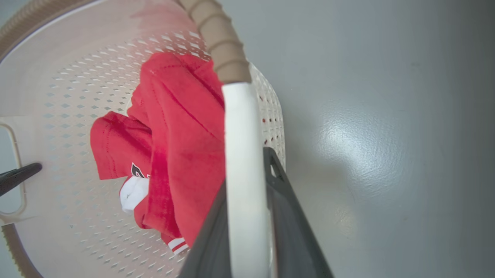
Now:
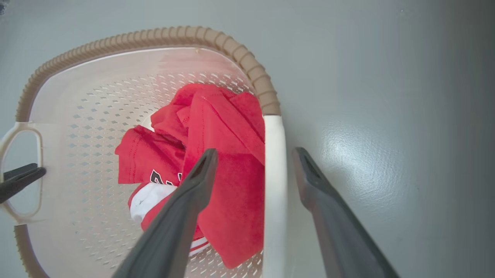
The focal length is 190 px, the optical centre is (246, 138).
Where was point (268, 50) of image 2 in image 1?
[261, 24]
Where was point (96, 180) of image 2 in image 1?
[87, 169]
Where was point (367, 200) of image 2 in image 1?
[370, 179]
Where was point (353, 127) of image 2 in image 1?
[354, 102]
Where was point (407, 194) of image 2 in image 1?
[413, 171]
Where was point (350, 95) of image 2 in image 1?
[350, 68]
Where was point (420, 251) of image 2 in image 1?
[427, 231]
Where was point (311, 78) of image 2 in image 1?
[308, 52]
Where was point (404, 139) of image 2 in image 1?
[409, 112]
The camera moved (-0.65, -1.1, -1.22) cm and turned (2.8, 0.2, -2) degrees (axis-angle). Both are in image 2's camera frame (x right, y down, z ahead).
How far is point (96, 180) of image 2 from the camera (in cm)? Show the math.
In image 1: (87, 169)
Lens distortion: small
Corrected for the turn = (87, 169) rotated by (-2.8, -0.2, 2) degrees = (83, 173)
Parallax in x = 83 - 96 = -13 px
Pixels from centre = 83 - 246 = -163 px
Depth = (focal length * move right - pixels from centre * move ahead) / parallax = (190 * (-0.65) - (-163) * (-1.22)) / (-13) = (-123.5 - 198.86) / (-13) = -322.36 / (-13) = 24.8 cm
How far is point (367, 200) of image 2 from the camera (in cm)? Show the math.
In image 1: (370, 179)
Lens distortion: small
Corrected for the turn = (370, 179) rotated by (-2.8, -0.2, 2) degrees = (369, 193)
Parallax in y = 193 - 200 = -7 px, too small to triangulate
Depth by eye ~ 19.6 cm
